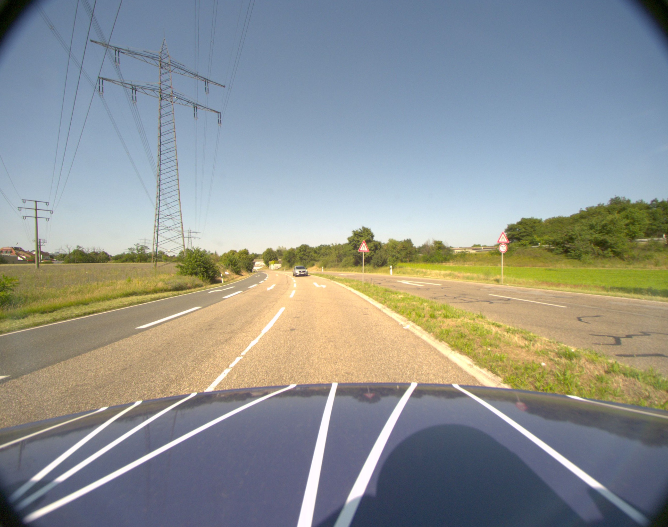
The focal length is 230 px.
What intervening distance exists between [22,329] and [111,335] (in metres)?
3.34

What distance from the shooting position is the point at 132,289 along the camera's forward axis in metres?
14.7

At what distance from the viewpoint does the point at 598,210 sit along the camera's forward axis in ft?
206

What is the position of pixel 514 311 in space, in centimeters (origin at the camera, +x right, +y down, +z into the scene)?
(555, 140, 727)

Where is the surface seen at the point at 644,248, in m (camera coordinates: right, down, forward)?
(49.10, -2.80, 37.20)

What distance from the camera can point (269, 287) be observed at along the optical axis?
61.6 ft

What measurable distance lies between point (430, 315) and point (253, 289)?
46.2 feet

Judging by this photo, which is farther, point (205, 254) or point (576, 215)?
point (576, 215)

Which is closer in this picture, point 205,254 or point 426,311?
point 426,311

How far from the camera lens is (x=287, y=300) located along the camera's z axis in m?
11.0

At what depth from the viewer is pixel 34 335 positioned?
6480 millimetres

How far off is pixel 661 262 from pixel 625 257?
3884 mm

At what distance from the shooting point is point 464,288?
1352cm

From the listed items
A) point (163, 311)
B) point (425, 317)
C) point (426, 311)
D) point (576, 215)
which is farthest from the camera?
point (576, 215)

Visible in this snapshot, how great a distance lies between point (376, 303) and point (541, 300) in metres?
6.46

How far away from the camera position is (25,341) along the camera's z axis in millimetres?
5868

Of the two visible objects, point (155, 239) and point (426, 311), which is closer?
point (426, 311)

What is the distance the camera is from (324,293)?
13315 mm

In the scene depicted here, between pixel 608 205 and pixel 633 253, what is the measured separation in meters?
43.1

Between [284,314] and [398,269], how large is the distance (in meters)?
27.0

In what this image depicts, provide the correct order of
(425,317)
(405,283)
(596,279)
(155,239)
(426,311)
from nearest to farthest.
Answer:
1. (425,317)
2. (426,311)
3. (405,283)
4. (596,279)
5. (155,239)

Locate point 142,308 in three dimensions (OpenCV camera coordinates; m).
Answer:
(-8.59, 1.89, 10.44)

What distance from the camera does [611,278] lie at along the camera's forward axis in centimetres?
2026
